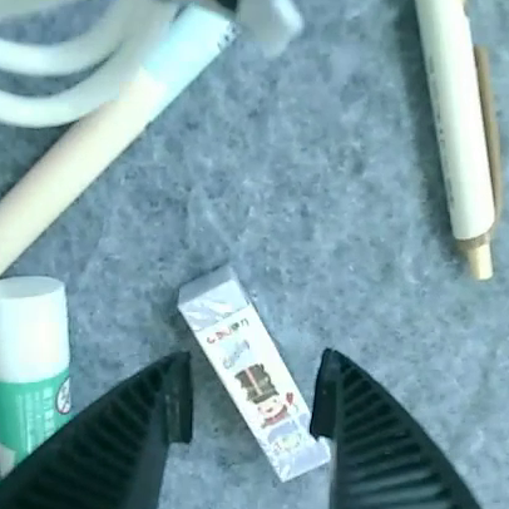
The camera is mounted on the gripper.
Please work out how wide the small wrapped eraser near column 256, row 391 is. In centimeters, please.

1.6 cm

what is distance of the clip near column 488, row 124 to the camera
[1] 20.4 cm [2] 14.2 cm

[2] 14.2 cm

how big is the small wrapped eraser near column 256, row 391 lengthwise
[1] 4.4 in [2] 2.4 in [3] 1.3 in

[2] 2.4 in

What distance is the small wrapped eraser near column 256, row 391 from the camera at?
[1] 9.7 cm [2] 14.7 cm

[2] 14.7 cm

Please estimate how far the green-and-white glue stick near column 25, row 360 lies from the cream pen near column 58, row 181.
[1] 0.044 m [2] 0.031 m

[1] 0.044 m

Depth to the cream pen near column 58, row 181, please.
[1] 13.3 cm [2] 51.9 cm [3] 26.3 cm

[1] 13.3 cm

